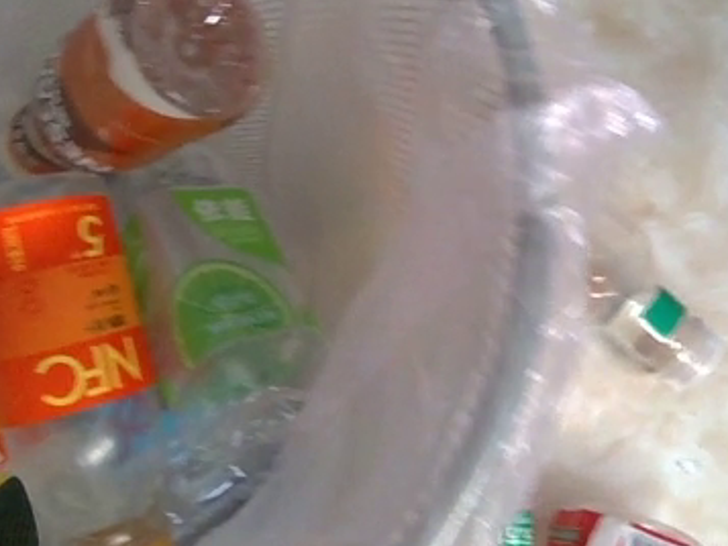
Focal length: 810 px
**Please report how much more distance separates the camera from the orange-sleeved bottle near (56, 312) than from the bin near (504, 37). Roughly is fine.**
Around 122 millimeters.

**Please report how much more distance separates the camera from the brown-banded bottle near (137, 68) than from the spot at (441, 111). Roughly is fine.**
Around 58 millimeters.

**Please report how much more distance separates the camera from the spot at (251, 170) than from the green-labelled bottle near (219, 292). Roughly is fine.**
Around 53 millimeters.

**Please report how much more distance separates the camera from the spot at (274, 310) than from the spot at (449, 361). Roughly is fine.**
Around 140 millimeters.

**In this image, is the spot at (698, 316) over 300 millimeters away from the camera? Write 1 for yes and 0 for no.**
1

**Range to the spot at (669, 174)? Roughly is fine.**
Around 506 millimeters.

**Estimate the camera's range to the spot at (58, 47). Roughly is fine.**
Around 299 millimeters.

